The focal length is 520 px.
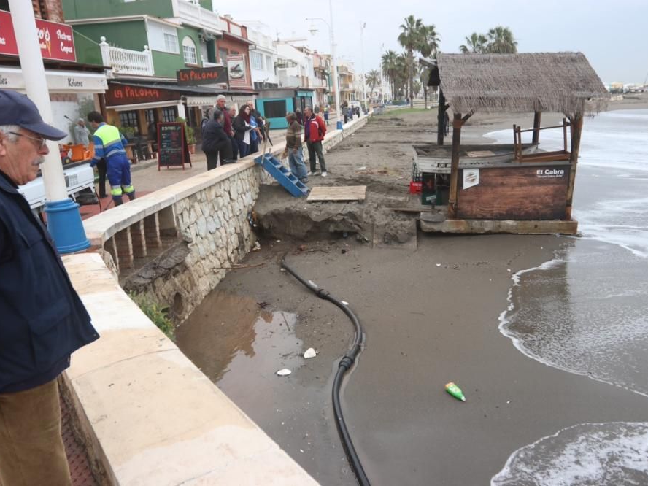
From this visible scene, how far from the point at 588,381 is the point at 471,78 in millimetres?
6464

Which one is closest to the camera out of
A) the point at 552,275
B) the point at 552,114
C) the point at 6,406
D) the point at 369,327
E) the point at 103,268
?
the point at 6,406

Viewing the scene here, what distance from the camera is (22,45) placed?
15.6 ft

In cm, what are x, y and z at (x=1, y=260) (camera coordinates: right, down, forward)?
(-111, 6, 181)

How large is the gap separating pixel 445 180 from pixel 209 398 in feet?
31.2

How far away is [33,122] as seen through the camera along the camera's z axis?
78.2 inches

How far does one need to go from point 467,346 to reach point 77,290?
4.25 meters

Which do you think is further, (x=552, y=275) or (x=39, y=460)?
(x=552, y=275)

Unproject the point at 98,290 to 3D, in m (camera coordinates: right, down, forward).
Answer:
(-1.87, 0.39, 4.36)

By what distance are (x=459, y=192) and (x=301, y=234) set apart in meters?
3.36

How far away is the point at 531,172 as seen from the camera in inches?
406

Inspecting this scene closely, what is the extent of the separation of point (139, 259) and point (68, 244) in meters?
2.11

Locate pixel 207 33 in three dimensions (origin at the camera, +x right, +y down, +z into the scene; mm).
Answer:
(-6478, -11651, 29111)

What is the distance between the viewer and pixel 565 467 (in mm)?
4066

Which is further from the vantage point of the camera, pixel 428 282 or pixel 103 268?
pixel 428 282

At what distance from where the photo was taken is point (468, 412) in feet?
16.0

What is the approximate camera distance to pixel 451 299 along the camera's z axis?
768cm

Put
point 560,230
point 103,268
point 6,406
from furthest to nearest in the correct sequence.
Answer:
point 560,230 > point 103,268 > point 6,406

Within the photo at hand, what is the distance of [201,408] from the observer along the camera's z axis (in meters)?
2.62

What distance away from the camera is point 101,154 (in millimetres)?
8707

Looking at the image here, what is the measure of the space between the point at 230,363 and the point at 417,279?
356 centimetres

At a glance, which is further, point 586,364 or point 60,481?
point 586,364

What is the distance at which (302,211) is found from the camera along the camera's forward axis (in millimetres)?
10901
